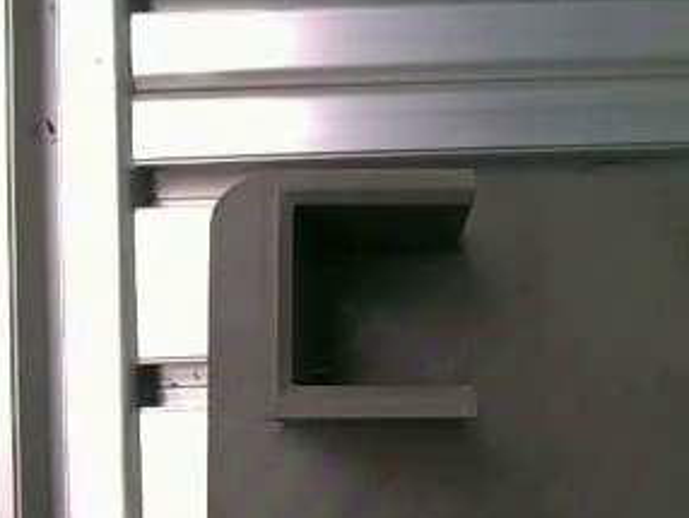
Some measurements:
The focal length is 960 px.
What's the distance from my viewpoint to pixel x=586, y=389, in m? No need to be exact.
0.18 meters
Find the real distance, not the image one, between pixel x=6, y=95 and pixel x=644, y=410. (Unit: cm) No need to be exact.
14 centimeters
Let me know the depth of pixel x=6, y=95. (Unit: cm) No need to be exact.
20 centimeters
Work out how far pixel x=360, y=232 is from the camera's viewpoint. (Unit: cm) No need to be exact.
17 centimeters
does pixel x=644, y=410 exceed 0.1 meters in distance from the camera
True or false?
true
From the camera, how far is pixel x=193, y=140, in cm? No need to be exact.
20 centimeters
